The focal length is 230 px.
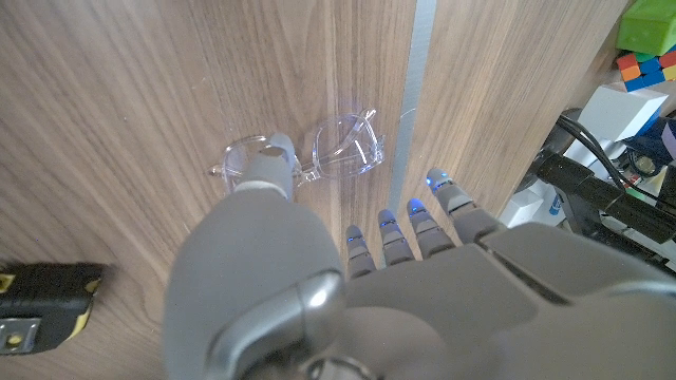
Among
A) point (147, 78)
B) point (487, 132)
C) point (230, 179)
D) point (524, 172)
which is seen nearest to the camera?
point (147, 78)

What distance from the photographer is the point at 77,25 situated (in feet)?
0.380

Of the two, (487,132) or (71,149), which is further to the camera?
(487,132)

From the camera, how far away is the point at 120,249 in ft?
0.632

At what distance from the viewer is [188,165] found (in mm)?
175

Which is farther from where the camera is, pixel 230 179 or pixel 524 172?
pixel 524 172

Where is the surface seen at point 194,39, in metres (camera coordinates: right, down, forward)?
(-0.084, -0.086, 0.136)

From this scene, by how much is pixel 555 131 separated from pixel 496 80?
0.252 meters

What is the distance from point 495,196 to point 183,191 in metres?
0.445

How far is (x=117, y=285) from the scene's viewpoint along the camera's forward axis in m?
0.211

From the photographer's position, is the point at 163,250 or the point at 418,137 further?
the point at 418,137

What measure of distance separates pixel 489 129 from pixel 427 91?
0.123 m

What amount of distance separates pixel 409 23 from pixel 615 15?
0.889 ft

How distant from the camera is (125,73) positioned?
0.434 ft

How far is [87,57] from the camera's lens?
123mm

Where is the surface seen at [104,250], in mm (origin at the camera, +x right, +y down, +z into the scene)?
(-189, 36, 188)

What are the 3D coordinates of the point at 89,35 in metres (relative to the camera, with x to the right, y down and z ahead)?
(-0.127, -0.078, 0.119)

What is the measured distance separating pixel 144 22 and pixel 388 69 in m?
0.159

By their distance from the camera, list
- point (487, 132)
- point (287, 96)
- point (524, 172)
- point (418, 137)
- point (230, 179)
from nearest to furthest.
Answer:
point (287, 96) → point (230, 179) → point (418, 137) → point (487, 132) → point (524, 172)

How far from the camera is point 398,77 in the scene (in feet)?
0.653

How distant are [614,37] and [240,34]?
511mm

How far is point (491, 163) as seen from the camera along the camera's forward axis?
1.094 ft

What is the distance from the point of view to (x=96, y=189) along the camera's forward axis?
6.31 inches
